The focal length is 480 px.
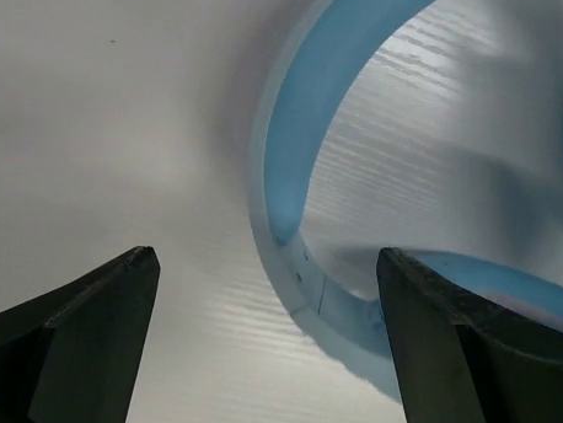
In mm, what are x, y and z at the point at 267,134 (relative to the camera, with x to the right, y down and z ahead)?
(-5, -26, 163)

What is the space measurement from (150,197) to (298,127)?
0.252 feet

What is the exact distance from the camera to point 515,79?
213 millimetres

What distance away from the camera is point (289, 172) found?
0.556 ft

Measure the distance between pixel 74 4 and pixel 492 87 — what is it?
177 mm

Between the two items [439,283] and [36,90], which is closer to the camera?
[439,283]

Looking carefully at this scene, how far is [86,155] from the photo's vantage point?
0.643 ft

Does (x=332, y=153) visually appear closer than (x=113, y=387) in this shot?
No

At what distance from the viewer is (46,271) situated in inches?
8.13

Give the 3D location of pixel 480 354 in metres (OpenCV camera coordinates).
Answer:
(0.032, 0.023, 0.076)

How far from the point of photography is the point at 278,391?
0.240 meters

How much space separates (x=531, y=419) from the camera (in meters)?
0.061

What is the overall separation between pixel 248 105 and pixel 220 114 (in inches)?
0.49

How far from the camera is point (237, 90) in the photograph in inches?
7.77

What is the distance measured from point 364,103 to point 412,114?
23 mm

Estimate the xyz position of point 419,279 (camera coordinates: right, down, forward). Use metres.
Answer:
(0.033, 0.016, 0.113)

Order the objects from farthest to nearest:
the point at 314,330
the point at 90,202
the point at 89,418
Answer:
1. the point at 90,202
2. the point at 314,330
3. the point at 89,418

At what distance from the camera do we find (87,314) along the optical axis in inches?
4.00

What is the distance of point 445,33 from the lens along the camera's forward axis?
203 millimetres

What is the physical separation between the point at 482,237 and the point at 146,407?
0.595 feet

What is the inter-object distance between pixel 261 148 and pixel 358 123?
61mm

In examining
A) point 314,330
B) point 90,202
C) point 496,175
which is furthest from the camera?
point 496,175

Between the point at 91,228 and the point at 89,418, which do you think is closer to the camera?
the point at 89,418
